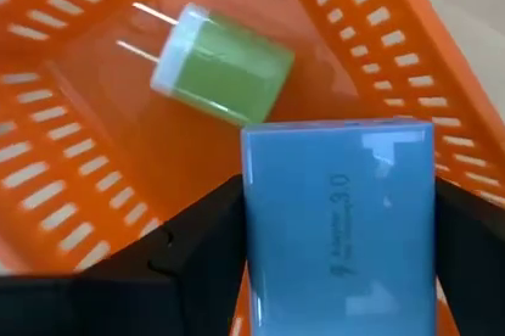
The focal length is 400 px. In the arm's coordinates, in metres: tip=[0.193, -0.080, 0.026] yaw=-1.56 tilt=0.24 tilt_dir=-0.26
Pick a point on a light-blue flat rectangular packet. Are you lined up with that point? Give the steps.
Light-blue flat rectangular packet: pixel (338, 227)
Going straight down, the gripper lands at: (343, 193)
Offset right in the picture ≈ -0.004 m
Offset up in the picture ≈ -0.001 m
Picture right, in the arm's axes = (cos(yaw), sin(yaw)) = (cos(-1.56), sin(-1.56)) = (0.011, -1.000)
Picture up, in the arm's axes = (-sin(yaw), cos(yaw)) = (1.000, 0.011)
Move = offset right × picture right + offset up × picture up = -0.004 × (0.011, -1.000) + (-0.001) × (1.000, 0.011) = (-0.001, 0.004) m
Goal = tip + move = (0.193, -0.080) + (-0.001, 0.004) = (0.192, -0.076) m
Distance to move = √((-0.001)² + 0.004²) = 0.004 m
Lined up (within 0.02 m)? 0.004 < 0.02, so yes
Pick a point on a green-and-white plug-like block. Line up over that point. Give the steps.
Green-and-white plug-like block: pixel (221, 68)
Going straight down, the gripper lands at: (343, 193)
Offset right in the picture ≈ -0.036 m
Offset up in the picture ≈ 0.034 m
Picture right, in the arm's axes = (cos(yaw), sin(yaw)) = (cos(-1.56), sin(-1.56)) = (0.011, -1.000)
Picture up, in the arm's axes = (-sin(yaw), cos(yaw)) = (1.000, 0.011)
Move = offset right × picture right + offset up × picture up = -0.036 × (0.011, -1.000) + 0.034 × (1.000, 0.011) = (0.034, 0.036) m
Goal = tip + move = (0.193, -0.080) + (0.034, 0.036) = (0.227, -0.044) m
Distance to move = √(0.034² + 0.036²) = 0.050 m
Lined up already (within 0.02 m)? 0.050 ≥ 0.02, so no
